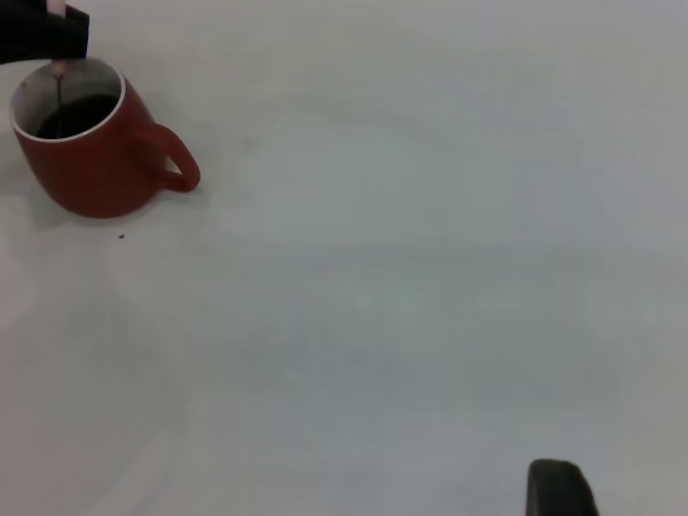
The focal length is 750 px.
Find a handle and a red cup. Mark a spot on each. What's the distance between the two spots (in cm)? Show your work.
Handle: pixel (151, 133), depth ~ 53.4 cm
Red cup: pixel (101, 173), depth ~ 53.7 cm
Offset across the image ~ 4.5 cm
Depth offset = 53.7 - 53.4 = 0.3 cm
Distance = sqrt(offset across the image**2 + depth offset**2) = sqrt(4.5**2 + 0.3**2) = 4.5 cm
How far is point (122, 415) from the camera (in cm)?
50.1
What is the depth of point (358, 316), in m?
0.535
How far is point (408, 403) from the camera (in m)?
0.503
